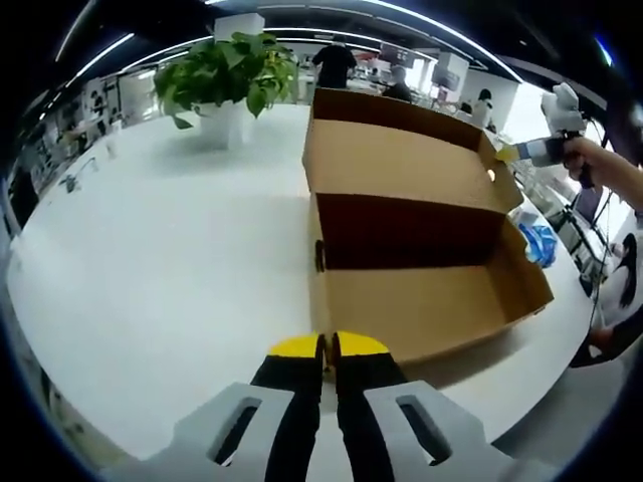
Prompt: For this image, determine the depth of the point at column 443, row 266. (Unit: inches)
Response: about 9.9 inches

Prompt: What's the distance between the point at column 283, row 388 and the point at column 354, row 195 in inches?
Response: about 6.6 inches

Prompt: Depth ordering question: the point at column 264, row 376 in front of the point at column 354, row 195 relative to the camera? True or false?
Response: true

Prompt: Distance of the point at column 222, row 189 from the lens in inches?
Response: about 13.0 inches

